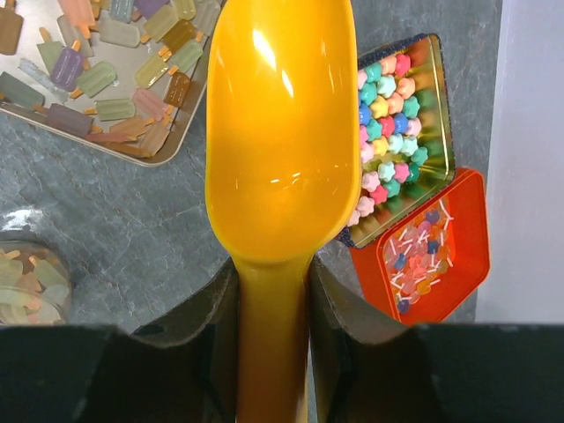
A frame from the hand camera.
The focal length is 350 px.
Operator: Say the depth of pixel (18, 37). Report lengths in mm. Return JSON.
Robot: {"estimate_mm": 223}
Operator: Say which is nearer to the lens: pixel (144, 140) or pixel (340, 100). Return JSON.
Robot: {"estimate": "pixel (340, 100)"}
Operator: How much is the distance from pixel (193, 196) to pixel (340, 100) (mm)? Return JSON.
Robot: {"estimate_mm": 216}
